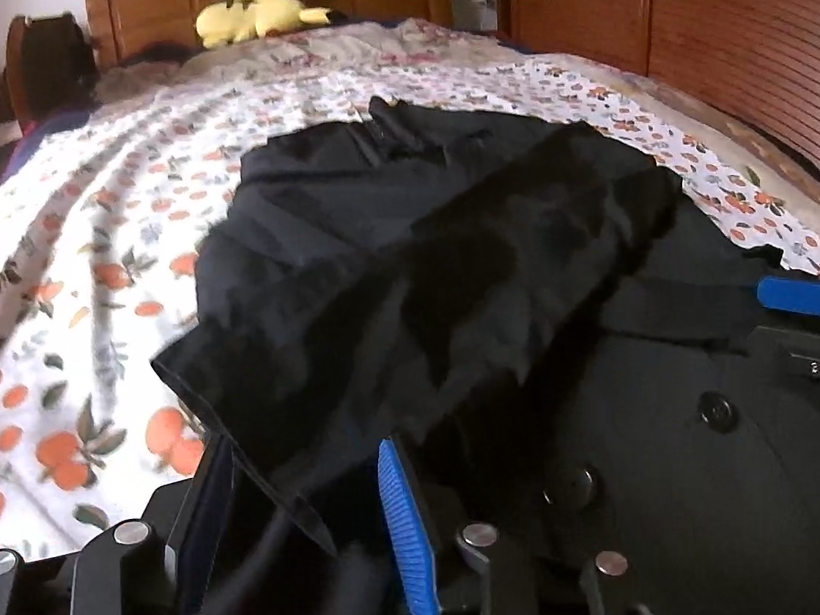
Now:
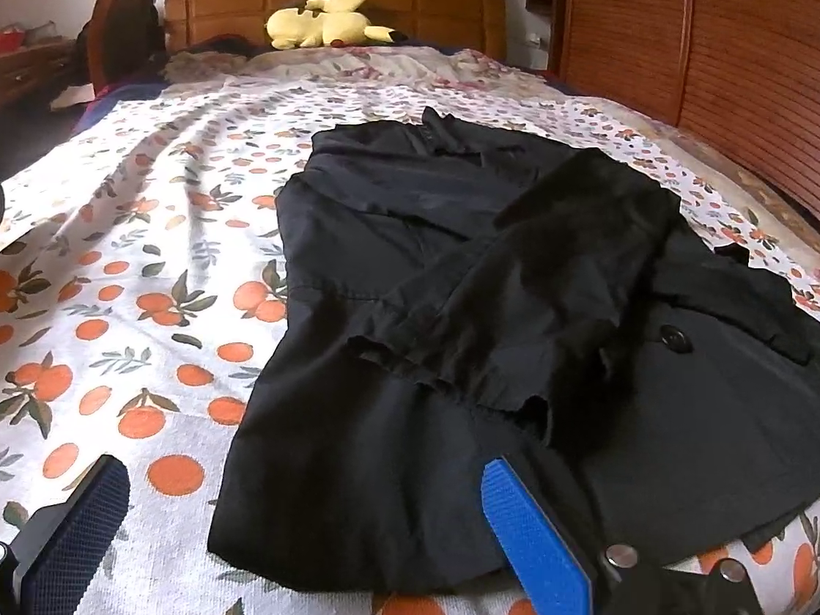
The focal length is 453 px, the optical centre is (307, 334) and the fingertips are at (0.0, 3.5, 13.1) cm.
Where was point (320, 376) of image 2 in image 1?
[255, 595]
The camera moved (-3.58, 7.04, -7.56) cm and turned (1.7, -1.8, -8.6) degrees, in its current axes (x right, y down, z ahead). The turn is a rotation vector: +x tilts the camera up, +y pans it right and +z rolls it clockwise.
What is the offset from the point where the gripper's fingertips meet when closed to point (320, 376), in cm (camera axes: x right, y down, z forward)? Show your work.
Match in image 1: (255, 595)
Lens distortion: too large to triangulate
Estimated depth ≈ 19.7 cm
Right of the camera = (x - centre x) · depth / focal length = (320 - 307) · 19.7 / 453 = 0.6 cm
Down from the camera = (y - centre y) · depth / focal length = (376 - 334) · 19.7 / 453 = 1.8 cm
Offset = (right, down, depth) - fingertips = (0.6, 1.8, 19.7) - (0.0, 3.5, 13.1) = (0.6, -1.7, 6.6) cm
Is that point where the fingertips would close? no
